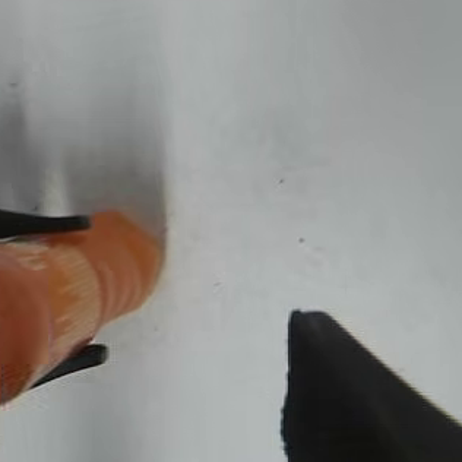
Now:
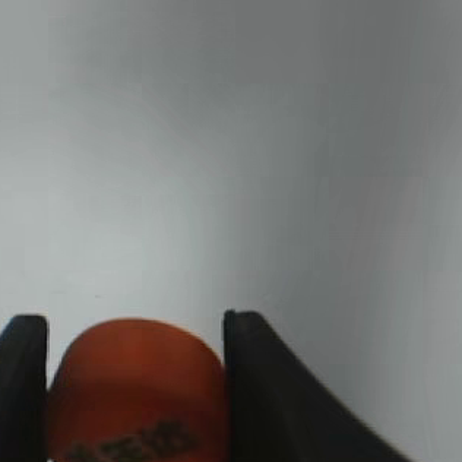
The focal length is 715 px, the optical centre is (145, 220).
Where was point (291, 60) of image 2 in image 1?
out of view
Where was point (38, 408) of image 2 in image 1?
on the gripper
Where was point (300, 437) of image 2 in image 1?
on the gripper
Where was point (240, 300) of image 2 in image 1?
out of view
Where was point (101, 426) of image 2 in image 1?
out of view
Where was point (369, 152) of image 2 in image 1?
out of view
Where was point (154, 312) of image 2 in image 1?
out of view
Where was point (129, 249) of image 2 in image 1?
out of view
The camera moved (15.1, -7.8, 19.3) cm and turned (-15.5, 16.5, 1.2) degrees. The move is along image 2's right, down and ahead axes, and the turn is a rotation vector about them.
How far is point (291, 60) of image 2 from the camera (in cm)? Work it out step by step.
Match in image 1: out of view, so can't triangulate
Depth: about 19.2 cm
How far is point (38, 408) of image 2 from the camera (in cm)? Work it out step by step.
Match in image 1: it moves with the camera, so can't triangulate
Depth: about 10.3 cm
